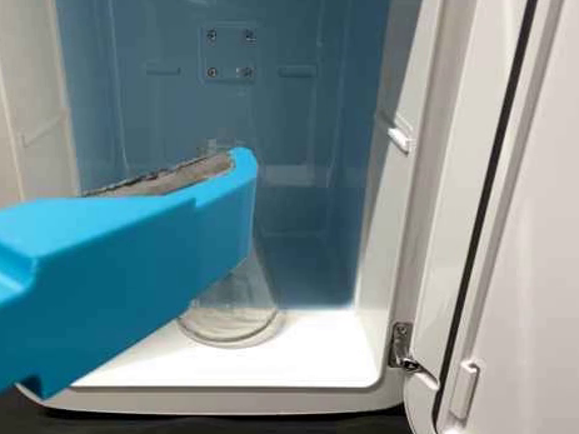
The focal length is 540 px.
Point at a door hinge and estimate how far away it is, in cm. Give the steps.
Location: (402, 359)
Opposite edges: (405, 322), (405, 370)
Size in the image = 370 − 322 = 48 px
Real size ≈ 2.9 cm
Distance from the camera = focal length × real size ÷ size in the image = 540 × 2.9 ÷ 48 = 32.6 cm
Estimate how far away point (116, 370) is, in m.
0.363
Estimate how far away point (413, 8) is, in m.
0.285
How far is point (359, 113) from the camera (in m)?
0.415
